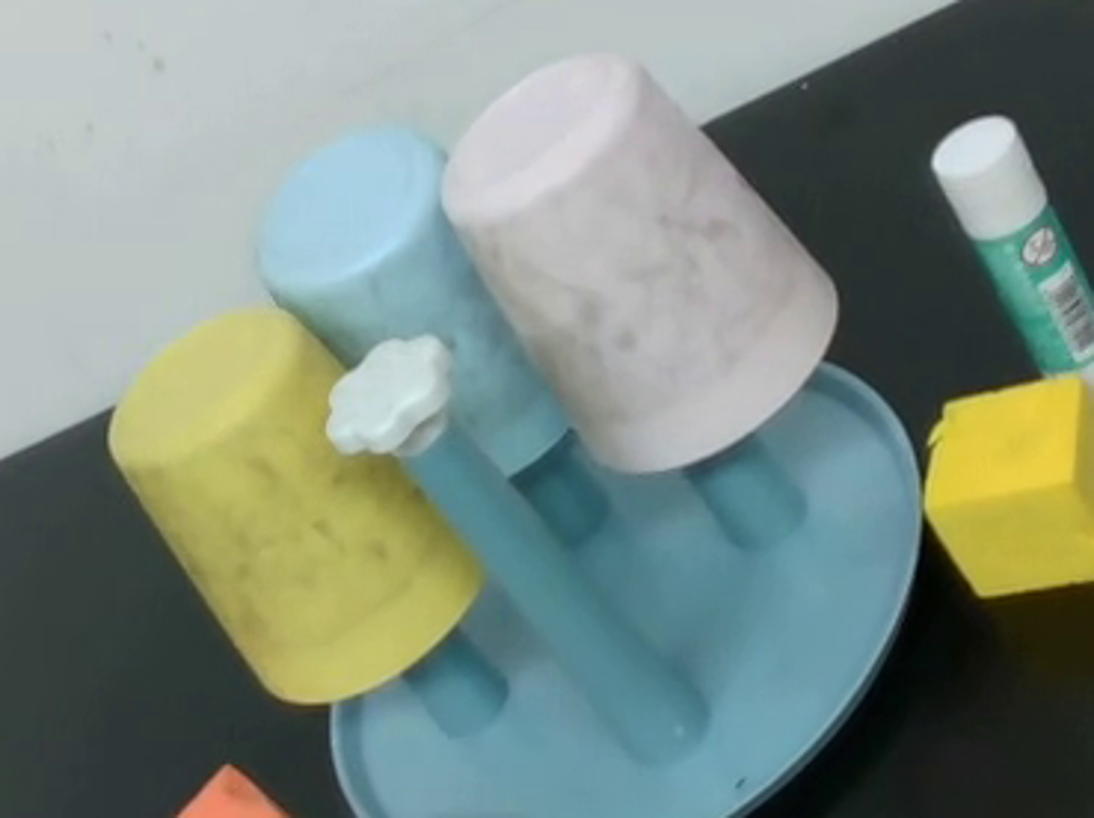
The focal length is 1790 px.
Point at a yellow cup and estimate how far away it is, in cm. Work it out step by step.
Position in the image: (315, 552)
Edges: (175, 345), (403, 670)
Size in pixels = sqrt((403 - 175)**2 + (670 - 345)**2) = 397 px
Actual size ~ 9.7 cm
Distance from the camera = focal length * actual size / size in pixels = 1790 * 9.7 / 397 = 43.7 cm
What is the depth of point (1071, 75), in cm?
44.6
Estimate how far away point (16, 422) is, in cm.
77.6
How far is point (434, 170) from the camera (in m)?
0.368
